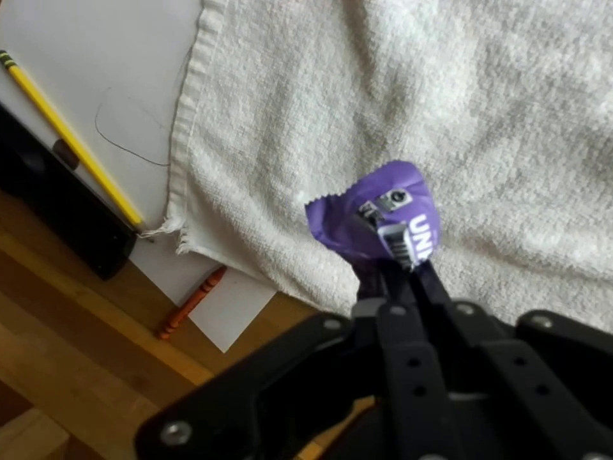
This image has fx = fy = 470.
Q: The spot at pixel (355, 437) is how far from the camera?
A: about 0.085 meters
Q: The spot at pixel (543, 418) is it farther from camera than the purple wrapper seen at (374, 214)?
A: no
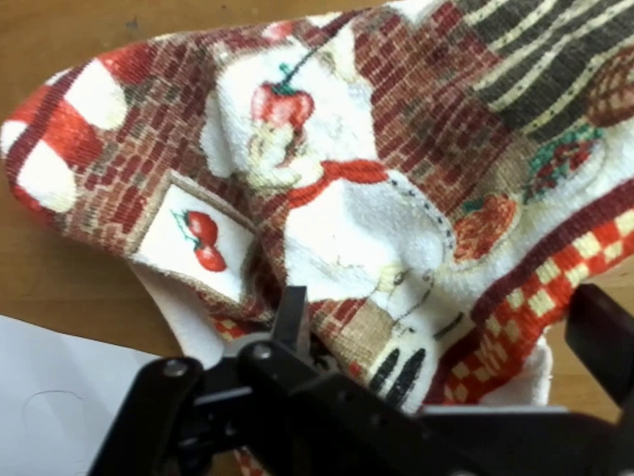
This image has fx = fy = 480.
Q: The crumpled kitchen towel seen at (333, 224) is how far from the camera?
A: about 0.202 meters
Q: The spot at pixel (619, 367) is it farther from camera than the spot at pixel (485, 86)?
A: no
